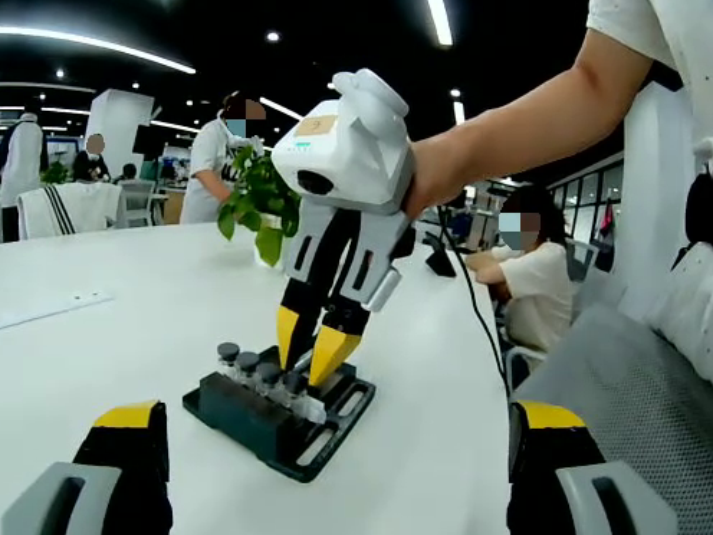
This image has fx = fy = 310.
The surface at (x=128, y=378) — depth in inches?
8.9 inches

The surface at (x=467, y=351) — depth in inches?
18.0 inches

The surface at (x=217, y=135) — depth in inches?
52.9 inches

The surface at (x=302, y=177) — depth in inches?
6.7 inches

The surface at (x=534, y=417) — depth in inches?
3.3 inches

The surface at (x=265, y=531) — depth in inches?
5.0 inches

